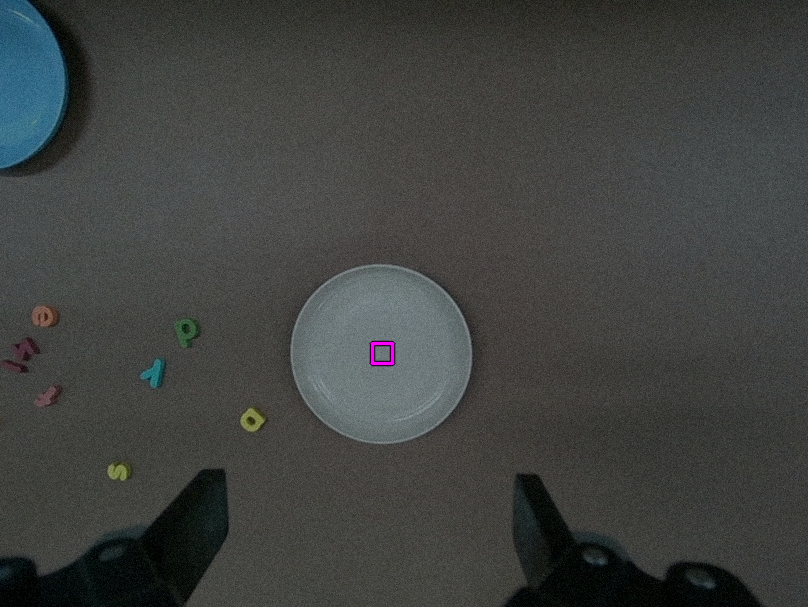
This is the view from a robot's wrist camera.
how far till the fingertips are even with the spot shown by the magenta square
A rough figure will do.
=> About 0.39 m.
